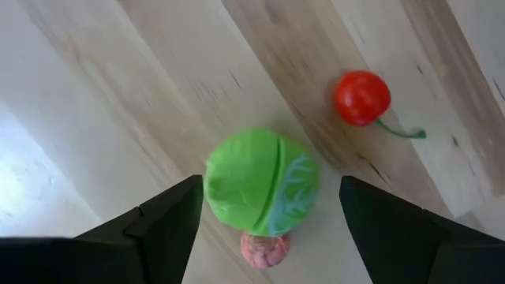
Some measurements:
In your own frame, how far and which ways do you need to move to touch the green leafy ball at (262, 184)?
left: 7mm, then up: 6mm, then back: 7mm
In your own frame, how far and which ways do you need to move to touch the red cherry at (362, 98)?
right: 37mm, then up: 36mm, then forward: 14mm
